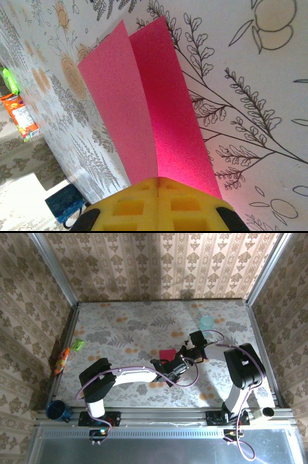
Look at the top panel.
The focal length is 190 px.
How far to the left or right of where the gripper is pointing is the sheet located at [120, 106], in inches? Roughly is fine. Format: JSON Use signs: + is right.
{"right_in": -1}
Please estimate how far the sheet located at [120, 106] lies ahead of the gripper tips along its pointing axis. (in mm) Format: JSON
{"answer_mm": 45}
